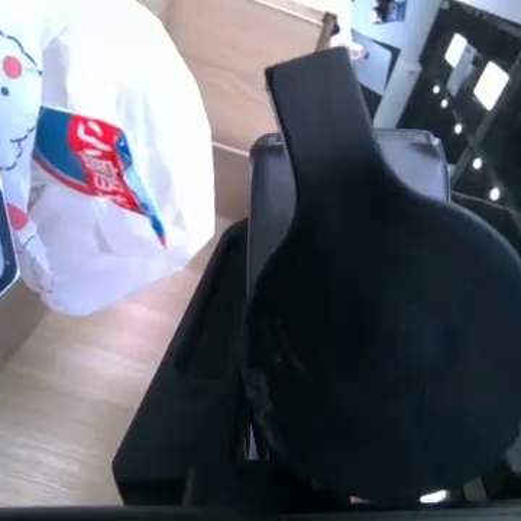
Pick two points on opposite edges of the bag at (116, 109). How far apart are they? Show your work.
Physical size: about 17.4 cm
Edge pixels: (1, 169), (188, 72)
Size in the image = sqrt((188 - 1)^2 + (169 - 72)^2) = 211 px
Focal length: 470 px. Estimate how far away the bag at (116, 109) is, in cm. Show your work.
Depth = focal length * physical size / size in the image = 470 * 17.4 / 211 = 38.8 cm
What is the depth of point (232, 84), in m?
0.81
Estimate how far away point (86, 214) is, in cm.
46.3
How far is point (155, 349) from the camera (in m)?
0.66
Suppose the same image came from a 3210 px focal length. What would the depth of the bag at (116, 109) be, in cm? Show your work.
Depth = focal length * physical size / size in the image = 3210 * 17.4 / 211 = 264.7 cm
